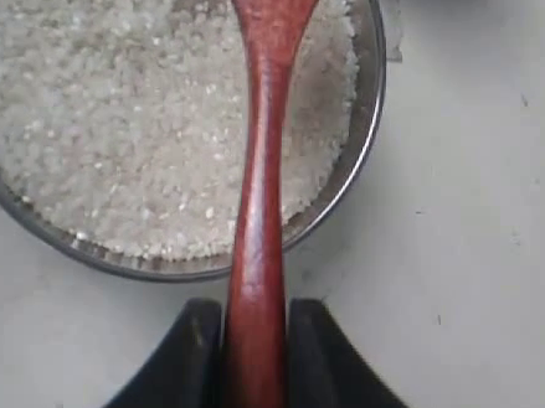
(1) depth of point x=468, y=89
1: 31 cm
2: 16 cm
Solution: 1
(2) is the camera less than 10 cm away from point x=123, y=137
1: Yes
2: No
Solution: 2
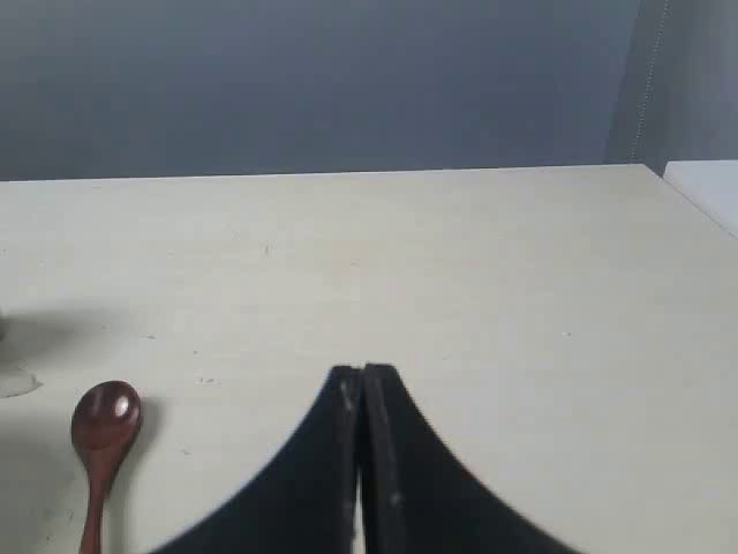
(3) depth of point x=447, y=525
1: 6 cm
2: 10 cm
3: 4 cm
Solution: 1
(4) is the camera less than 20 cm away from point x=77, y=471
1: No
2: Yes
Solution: 1
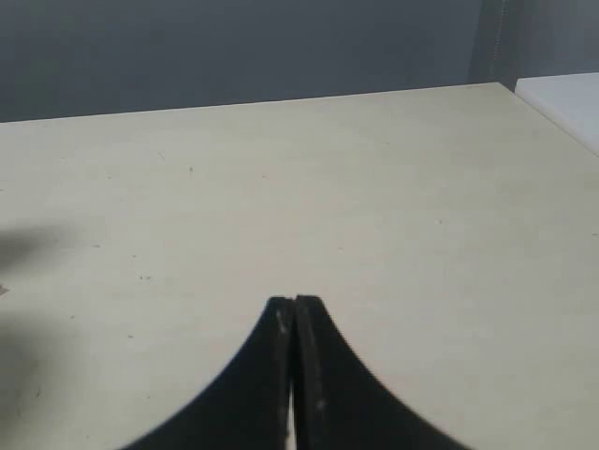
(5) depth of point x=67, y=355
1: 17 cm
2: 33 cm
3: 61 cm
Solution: 2
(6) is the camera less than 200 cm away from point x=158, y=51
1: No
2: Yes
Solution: 2
